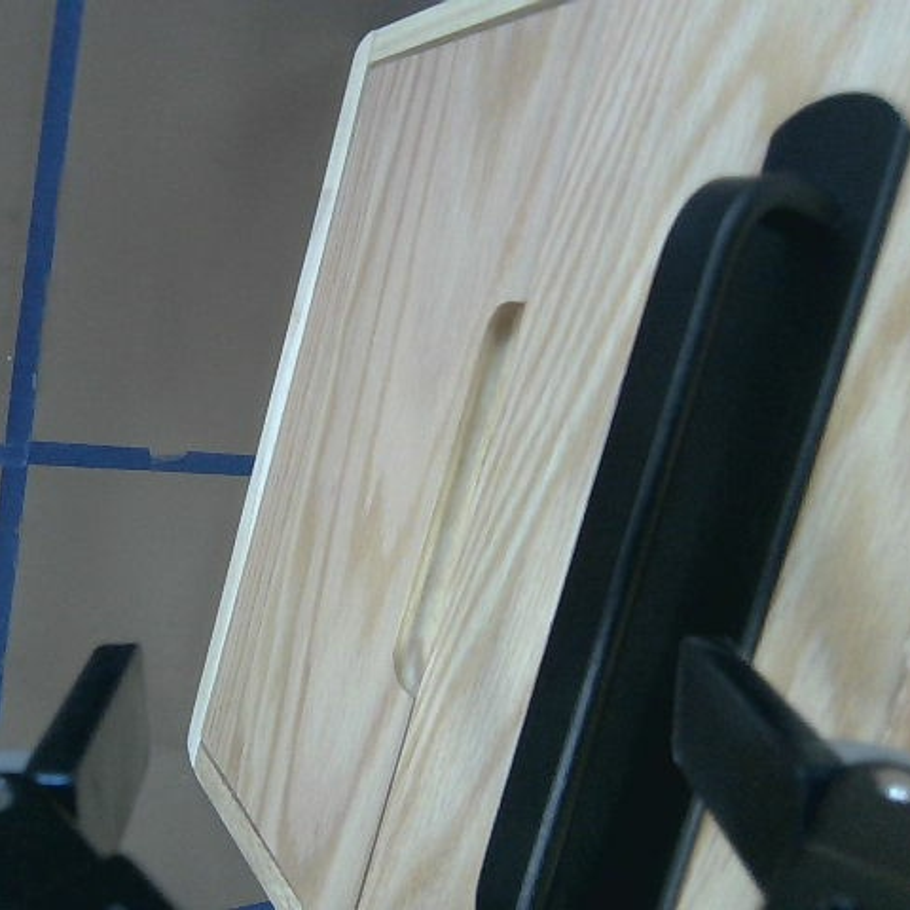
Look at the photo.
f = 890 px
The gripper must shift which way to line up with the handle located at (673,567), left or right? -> Confirmed: right.
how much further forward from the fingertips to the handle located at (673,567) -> 1.3 centimetres in the pointing direction.
